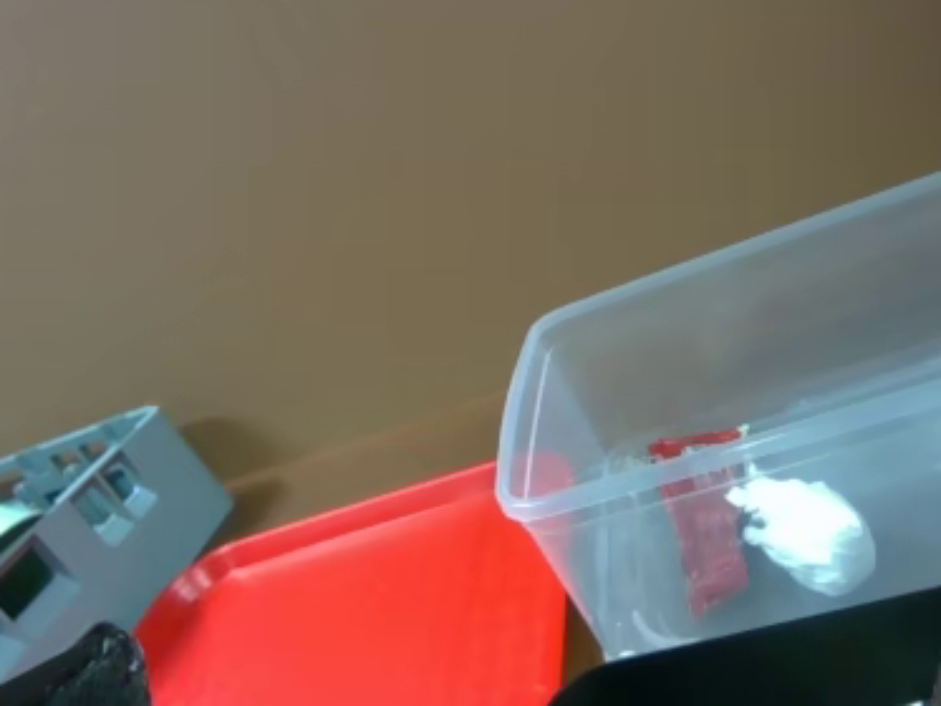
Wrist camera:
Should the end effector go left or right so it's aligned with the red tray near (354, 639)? Left.
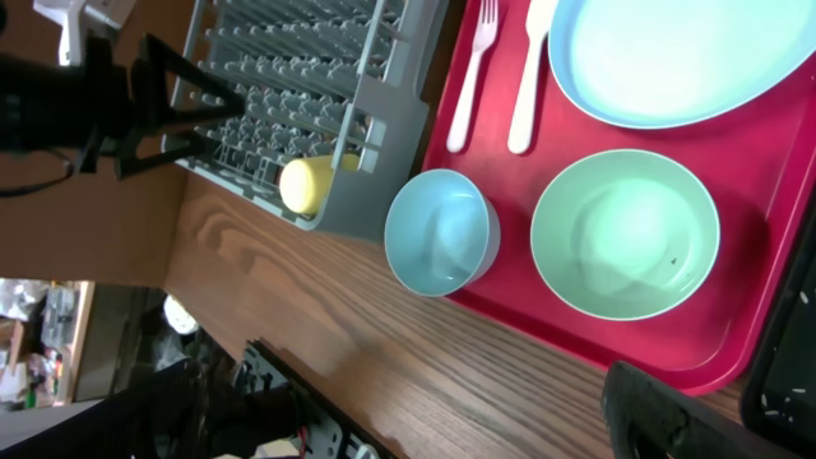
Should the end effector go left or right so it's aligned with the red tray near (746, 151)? Right.
